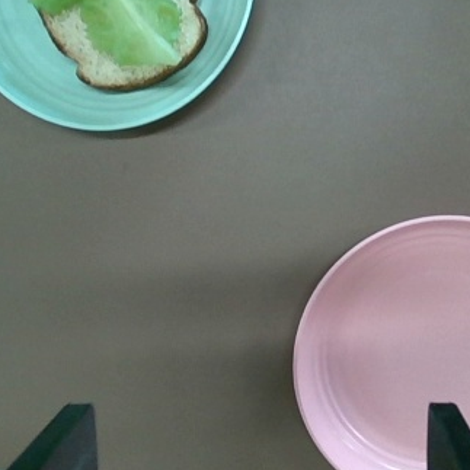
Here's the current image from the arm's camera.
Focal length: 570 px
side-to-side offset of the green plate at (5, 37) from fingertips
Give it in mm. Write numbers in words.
one hundred eighty-six millimetres to the left
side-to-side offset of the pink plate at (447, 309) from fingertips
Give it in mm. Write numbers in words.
one hundred twelve millimetres to the right
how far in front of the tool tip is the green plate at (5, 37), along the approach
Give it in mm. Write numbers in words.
two hundred twenty-four millimetres
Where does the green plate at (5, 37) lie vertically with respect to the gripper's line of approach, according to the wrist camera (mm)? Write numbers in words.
one hundred fifty-four millimetres up
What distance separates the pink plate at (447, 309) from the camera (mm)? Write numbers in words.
three hundred eighty-five millimetres
